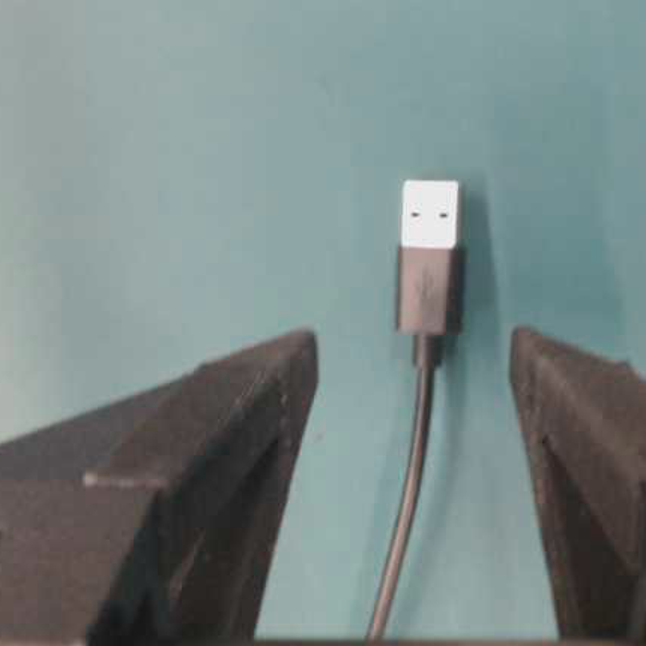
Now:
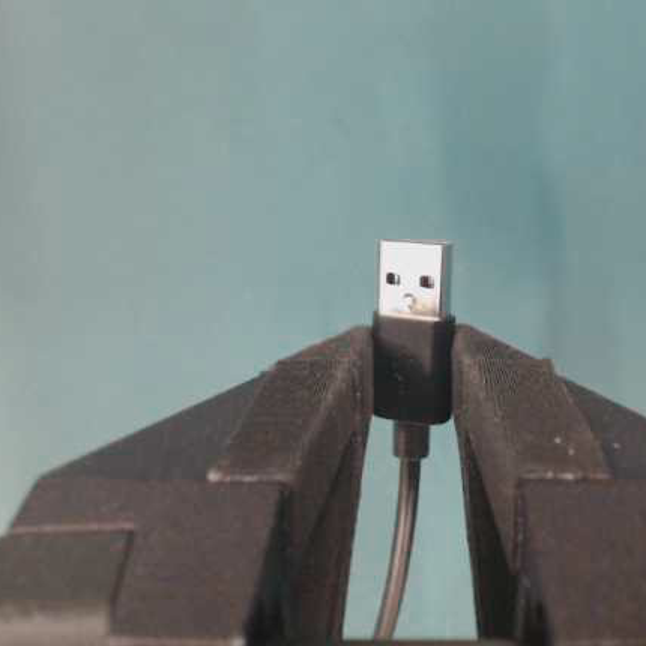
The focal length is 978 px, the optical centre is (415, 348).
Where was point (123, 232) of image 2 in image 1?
[69, 208]
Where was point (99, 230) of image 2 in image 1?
[46, 208]
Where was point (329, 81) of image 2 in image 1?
[266, 45]
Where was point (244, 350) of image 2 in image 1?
[194, 324]
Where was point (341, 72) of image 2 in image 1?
[278, 35]
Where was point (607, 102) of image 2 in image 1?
[548, 49]
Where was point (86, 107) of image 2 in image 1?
[28, 85]
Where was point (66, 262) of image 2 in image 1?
[14, 242]
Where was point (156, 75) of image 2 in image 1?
[96, 49]
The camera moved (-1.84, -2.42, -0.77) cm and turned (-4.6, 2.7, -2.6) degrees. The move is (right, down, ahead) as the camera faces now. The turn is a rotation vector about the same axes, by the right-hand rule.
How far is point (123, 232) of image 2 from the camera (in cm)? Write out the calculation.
Match in image 1: (69, 208)
Lens distortion: small
With the camera's turn undone = (69, 208) rotated by (4.6, -2.7, 2.6) degrees = (19, 106)
Shift in y = 106 − 232 = -126 px
Pixels from centre = 106 − 348 = -242 px
Depth = (focal length × move down − pixels from centre × move ahead) / shift = (978 × (-2.42) − (-242) × (-0.77)) / (-126) = (-2366.76 − 186.34) / (-126) = -2553.1 / (-126) = 20.3 cm
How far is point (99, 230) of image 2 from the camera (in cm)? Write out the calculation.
Match in image 1: (46, 208)
Lens distortion: small
With the camera's turn undone = (46, 208) rotated by (4.6, -2.7, 2.6) degrees = (-5, 105)
Shift in y = 105 − 230 = -125 px
Pixels from centre = 105 − 348 = -243 px
Depth = (focal length × move down − pixels from centre × move ahead) / shift = (978 × (-2.42) − (-243) × (-0.77)) / (-125) = (-2366.76 − 187.11) / (-125) = -2553.87 / (-125) = 20.4 cm
